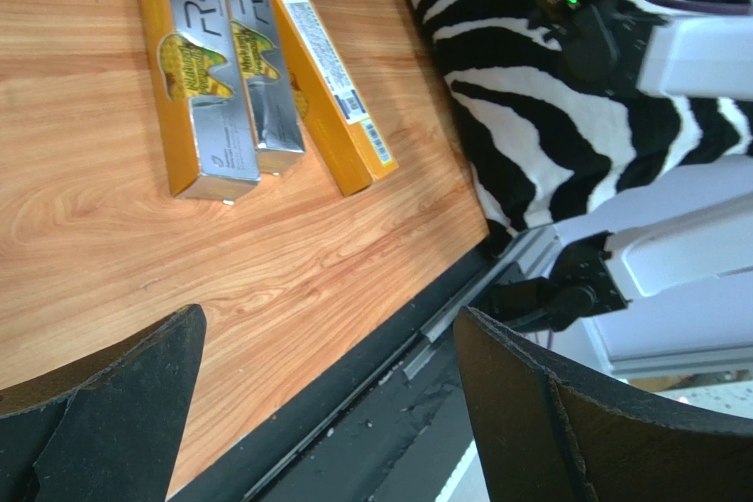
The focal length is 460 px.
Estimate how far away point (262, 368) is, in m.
0.327
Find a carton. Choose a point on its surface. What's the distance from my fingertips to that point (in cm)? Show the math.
Where the fingertips would meet: pixel (329, 319), depth ≈ 14.9 cm
Carton: pixel (200, 96), depth ≈ 30.4 cm
Ahead = object depth − fingertip depth = 30.4 − 14.9 = 15.5 cm
Right of the fingertips ≈ -8.6 cm
Down from the fingertips ≈ -12.7 cm
Distance = √(ahead² + right² + down²) = √(15.5² + (-8.6)² + (-12.7)²) = 21.8 cm
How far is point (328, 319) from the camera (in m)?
0.382
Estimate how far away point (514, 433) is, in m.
0.103
